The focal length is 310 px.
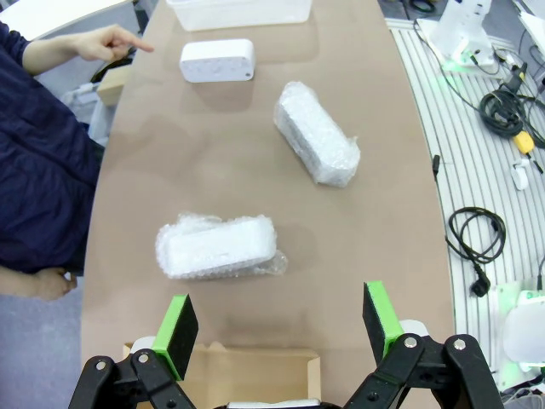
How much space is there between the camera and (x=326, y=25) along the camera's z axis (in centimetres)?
61.5

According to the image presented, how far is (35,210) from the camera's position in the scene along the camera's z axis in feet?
1.514

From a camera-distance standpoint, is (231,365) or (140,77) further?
(140,77)

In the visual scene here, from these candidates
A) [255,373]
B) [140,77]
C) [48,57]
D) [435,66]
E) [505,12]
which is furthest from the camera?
[505,12]

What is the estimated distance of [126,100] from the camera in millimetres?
569

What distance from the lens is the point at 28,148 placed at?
0.439m

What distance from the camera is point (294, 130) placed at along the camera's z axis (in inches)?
18.16

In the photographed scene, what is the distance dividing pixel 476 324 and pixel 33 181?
2.987ft

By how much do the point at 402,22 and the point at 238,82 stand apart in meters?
0.643

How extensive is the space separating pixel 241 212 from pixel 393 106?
0.345 meters

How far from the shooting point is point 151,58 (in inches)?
23.91

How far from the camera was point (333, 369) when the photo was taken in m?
0.394

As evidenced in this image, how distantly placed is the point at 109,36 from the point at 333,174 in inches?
17.67

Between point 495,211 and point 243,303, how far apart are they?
592 millimetres

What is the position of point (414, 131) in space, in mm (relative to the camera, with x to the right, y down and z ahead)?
(253, -141, 513)

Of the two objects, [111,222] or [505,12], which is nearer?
[111,222]

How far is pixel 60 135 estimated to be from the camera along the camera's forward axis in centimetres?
51.5

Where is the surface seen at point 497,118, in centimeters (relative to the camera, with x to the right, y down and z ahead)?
(59.7, -24.5, 65.4)

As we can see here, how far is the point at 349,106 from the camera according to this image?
1.754 feet

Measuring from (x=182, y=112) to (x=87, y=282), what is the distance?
35.2cm

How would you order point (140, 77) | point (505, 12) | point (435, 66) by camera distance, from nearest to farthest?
point (140, 77) → point (435, 66) → point (505, 12)

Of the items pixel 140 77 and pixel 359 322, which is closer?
pixel 359 322

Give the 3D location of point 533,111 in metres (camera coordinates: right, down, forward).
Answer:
(0.793, -0.301, 0.675)
